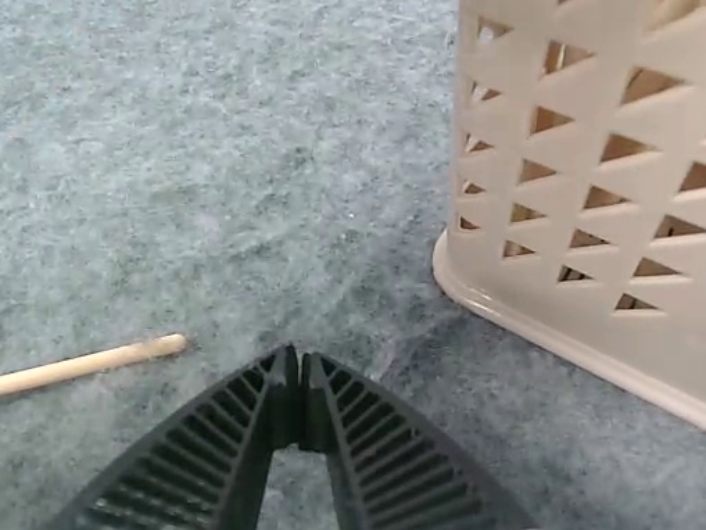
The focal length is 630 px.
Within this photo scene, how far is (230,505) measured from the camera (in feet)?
0.299

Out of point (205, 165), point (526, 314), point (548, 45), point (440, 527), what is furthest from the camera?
point (205, 165)

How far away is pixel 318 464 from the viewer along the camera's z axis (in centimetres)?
17.0

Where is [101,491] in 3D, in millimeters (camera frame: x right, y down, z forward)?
(-34, 31, 86)

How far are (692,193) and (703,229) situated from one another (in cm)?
1.2

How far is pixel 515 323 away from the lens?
18.7cm

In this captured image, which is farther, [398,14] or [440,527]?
[398,14]

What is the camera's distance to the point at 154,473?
9.2cm

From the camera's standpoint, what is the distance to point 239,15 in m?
0.277

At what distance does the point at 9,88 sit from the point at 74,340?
0.133 metres

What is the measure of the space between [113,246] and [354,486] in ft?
0.499

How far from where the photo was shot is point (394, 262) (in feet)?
0.669

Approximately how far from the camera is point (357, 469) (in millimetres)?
98

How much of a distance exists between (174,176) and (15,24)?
13.5 centimetres

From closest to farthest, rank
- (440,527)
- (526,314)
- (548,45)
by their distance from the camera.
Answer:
(440,527) < (548,45) < (526,314)

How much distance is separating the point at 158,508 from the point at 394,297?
0.121m

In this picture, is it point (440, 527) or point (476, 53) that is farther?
point (476, 53)

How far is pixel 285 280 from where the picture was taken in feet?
0.667

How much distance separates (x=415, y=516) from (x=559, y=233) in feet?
0.292

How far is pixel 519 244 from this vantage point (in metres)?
0.169

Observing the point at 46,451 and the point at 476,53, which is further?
the point at 46,451

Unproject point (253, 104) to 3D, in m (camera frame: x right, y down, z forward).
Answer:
(-0.040, -0.064, 0.247)

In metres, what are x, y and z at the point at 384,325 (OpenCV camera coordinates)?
(0.010, 0.018, 0.192)
